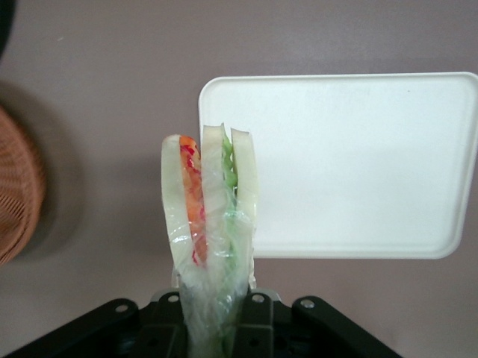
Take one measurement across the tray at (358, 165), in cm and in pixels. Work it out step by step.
Real size ≈ 27.0 cm
Edges: (338, 74), (338, 258)
Apparent size = 258 - 74 = 184 px
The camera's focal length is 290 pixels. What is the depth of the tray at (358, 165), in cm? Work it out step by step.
Distance from the camera = focal length * real size / apparent size = 290 * 27.0 / 184 = 42.6 cm
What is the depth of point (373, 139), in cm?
40.4
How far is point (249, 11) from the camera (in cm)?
37.5
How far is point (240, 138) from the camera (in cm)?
16.5
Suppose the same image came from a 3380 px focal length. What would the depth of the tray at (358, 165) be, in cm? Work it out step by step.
Distance from the camera = focal length * real size / apparent size = 3380 * 27.0 / 184 = 496.0 cm
